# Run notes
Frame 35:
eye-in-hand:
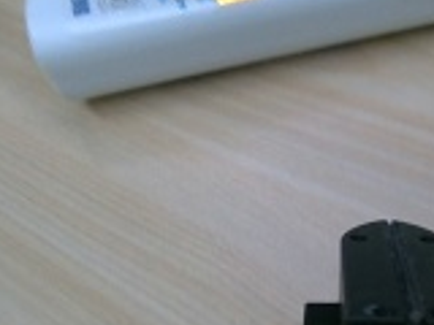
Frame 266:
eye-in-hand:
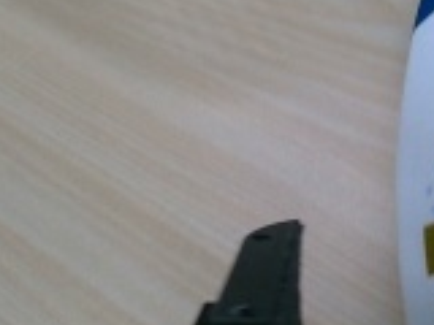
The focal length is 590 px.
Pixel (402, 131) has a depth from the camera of 15 cm.
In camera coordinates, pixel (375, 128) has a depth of 18 cm.
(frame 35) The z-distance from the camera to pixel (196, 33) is 18 cm.
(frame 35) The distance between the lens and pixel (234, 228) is 17 cm.
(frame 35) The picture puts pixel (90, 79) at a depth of 19 cm.
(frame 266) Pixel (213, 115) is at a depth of 20 cm.
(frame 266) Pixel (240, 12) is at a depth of 23 cm.
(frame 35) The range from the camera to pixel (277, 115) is 19 cm.
